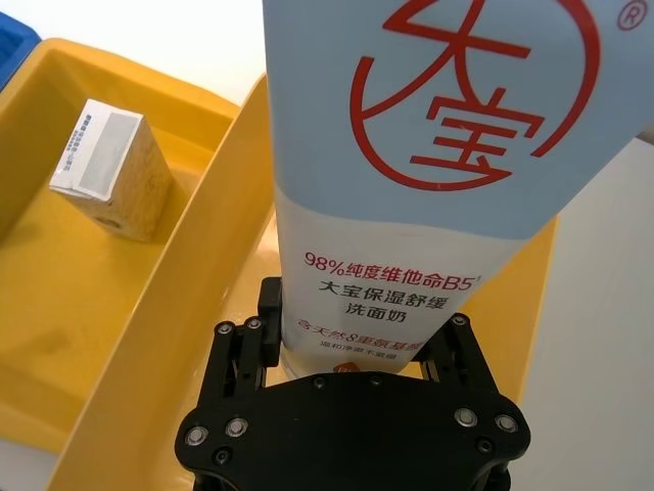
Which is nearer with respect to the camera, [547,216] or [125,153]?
[547,216]

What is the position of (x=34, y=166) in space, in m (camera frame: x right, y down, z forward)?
(-0.234, -0.062, 0.316)

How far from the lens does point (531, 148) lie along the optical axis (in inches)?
2.63

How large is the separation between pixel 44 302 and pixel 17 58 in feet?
0.59

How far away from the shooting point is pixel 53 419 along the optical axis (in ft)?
0.84

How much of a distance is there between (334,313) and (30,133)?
0.31m

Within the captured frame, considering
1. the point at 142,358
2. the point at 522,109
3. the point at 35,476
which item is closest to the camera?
the point at 522,109

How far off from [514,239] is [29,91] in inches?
13.65

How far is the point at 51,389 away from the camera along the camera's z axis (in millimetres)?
286

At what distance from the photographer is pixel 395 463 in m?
0.10

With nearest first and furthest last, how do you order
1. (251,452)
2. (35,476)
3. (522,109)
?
(522,109)
(251,452)
(35,476)

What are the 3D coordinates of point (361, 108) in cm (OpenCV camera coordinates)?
(0.5, -2.2, 6.4)

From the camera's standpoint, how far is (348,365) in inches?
5.71

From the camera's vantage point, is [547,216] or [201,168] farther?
[201,168]

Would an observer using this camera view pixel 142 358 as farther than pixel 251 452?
Yes

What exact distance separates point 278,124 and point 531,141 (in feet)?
0.14

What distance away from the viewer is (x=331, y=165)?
73 millimetres

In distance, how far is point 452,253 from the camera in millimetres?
89

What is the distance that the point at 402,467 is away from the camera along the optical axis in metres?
0.10

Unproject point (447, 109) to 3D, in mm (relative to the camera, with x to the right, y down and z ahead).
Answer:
(18, -21, 62)

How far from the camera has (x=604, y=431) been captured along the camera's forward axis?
12.46 inches

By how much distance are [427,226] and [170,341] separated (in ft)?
0.69

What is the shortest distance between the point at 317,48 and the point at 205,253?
21.5 cm
